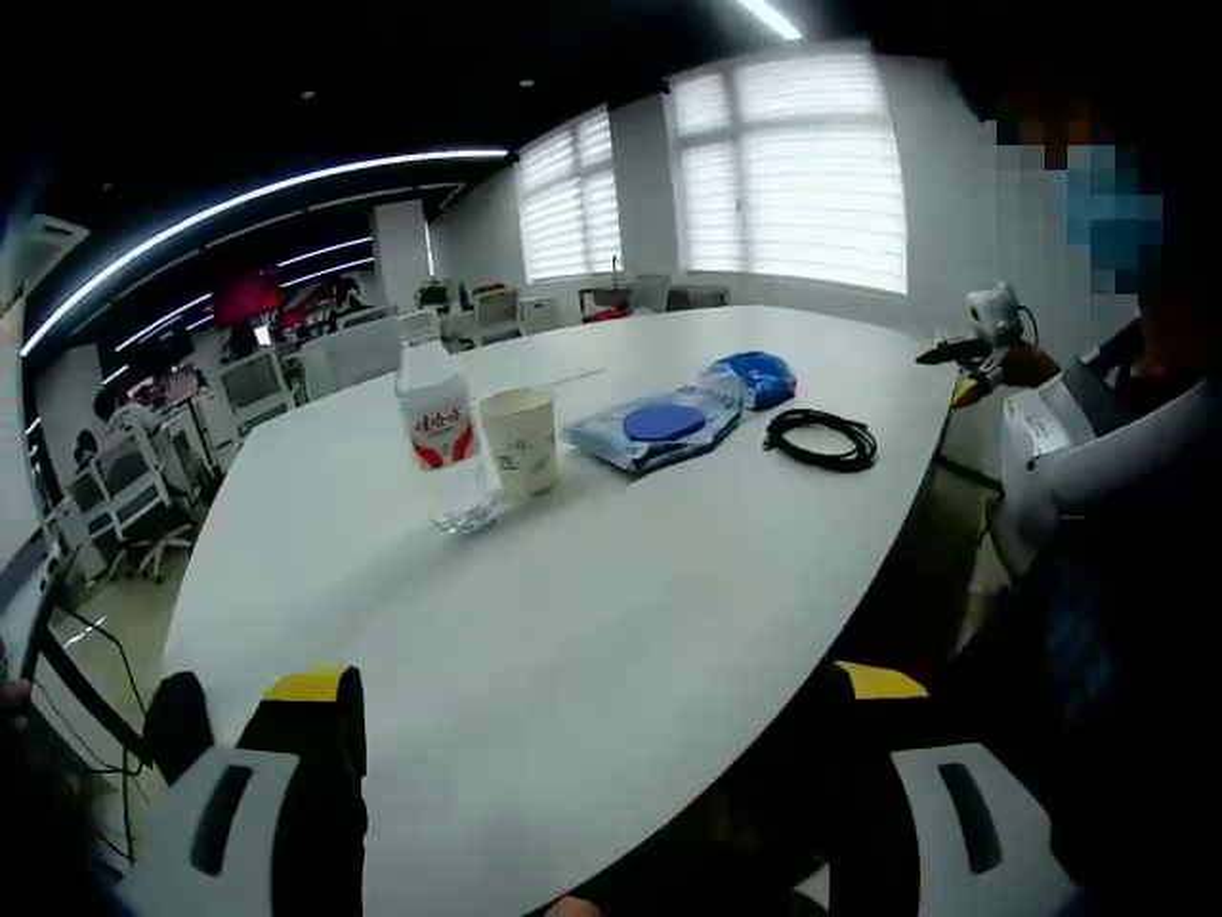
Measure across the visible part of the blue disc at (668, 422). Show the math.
Physical size ≈ 9.4 cm
Endpoints: (623, 422), (705, 422)
Apparent size = 705 - 623 = 82 px
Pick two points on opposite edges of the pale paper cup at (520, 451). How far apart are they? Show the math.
Physical size ≈ 9.8 cm
Endpoints: (514, 390), (525, 495)
Apparent size = √((525 - 514)² + (495 - 390)²) = 106 px
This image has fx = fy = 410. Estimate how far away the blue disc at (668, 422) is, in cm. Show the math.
Distance from the camera = focal length · physical size / apparent size = 410 · 9.4 / 82 = 47.0 cm
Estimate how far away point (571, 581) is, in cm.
26.2
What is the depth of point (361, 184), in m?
3.384
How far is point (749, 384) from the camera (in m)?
0.510
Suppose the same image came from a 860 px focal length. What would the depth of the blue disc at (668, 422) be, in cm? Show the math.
Distance from the camera = focal length · physical size / apparent size = 860 · 9.4 / 82 = 98.6 cm
